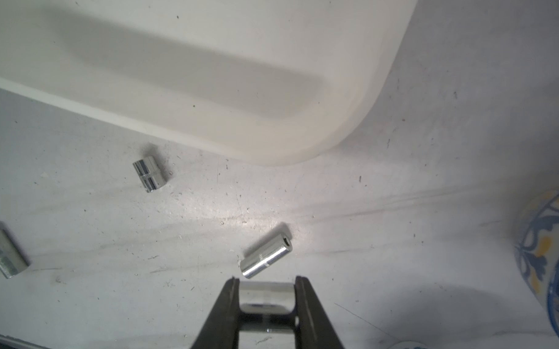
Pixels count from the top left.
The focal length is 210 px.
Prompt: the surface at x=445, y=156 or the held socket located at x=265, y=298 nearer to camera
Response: The held socket located at x=265, y=298.

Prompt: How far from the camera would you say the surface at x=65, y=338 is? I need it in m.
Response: Roughly 0.238 meters.

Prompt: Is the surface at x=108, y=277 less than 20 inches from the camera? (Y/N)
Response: Y.

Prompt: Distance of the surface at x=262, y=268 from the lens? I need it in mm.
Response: Roughly 190 millimeters.

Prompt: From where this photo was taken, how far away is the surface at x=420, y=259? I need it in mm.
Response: Roughly 184 millimeters.

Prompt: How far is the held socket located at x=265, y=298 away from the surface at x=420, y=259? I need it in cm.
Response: Roughly 16.9 centimeters.

